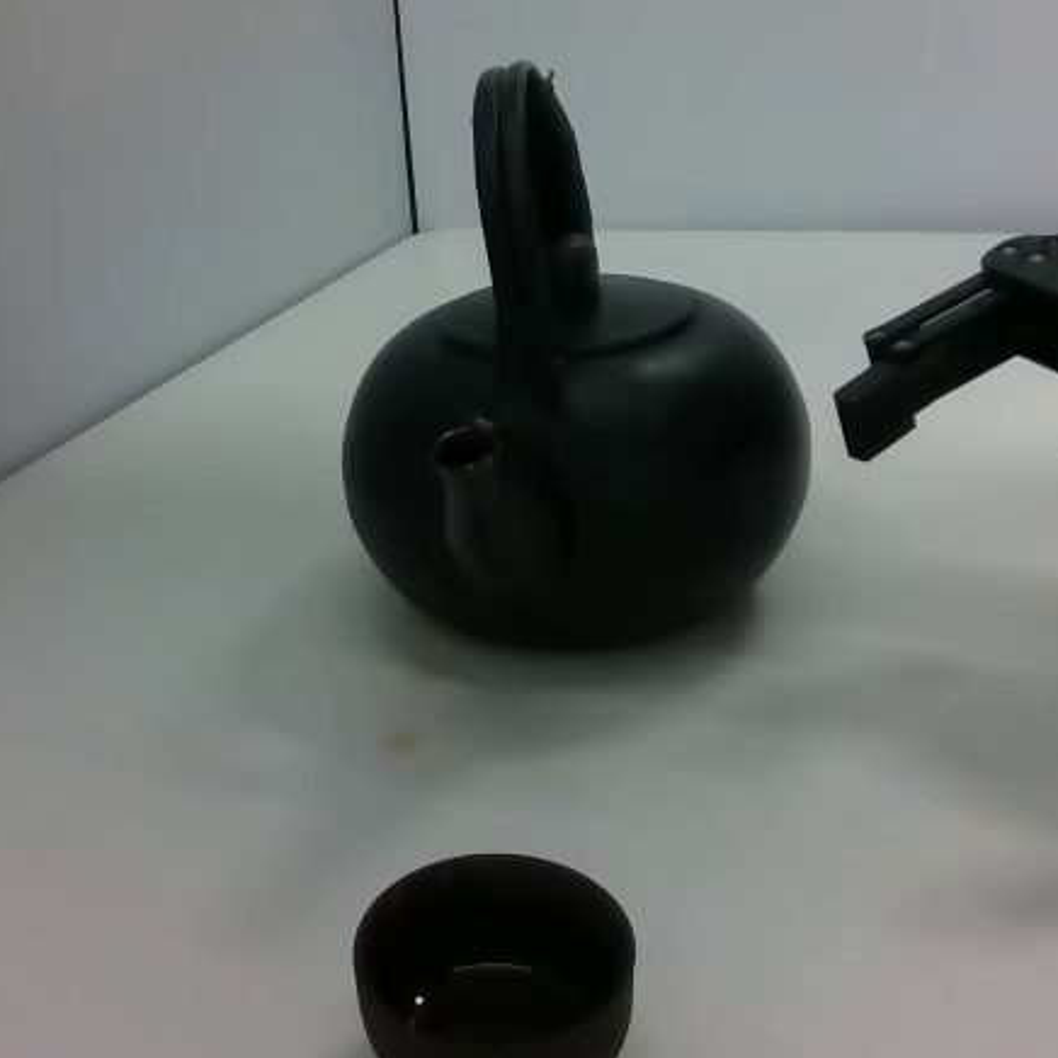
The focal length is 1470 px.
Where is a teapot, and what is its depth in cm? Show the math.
Location: (578, 440)
Edges: (419, 317), (808, 470)
Size in pixels = √((808 − 419)² + (470 − 317)²) = 418 px
Physical size ≈ 11.6 cm
Depth = focal length × physical size ÷ size in pixels = 1470 × 11.6 ÷ 418 = 40.8 cm
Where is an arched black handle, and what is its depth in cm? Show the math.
Location: (535, 209)
Edges: (517, 64), (555, 379)
Size in pixels = √((555 − 517)² + (379 − 64)²) = 317 px
Physical size ≈ 8.0 cm
Depth = focal length × physical size ÷ size in pixels = 1470 × 8.0 ÷ 317 = 37.1 cm
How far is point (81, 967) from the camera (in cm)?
31.7
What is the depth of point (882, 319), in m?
0.645
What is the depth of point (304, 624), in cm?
44.7
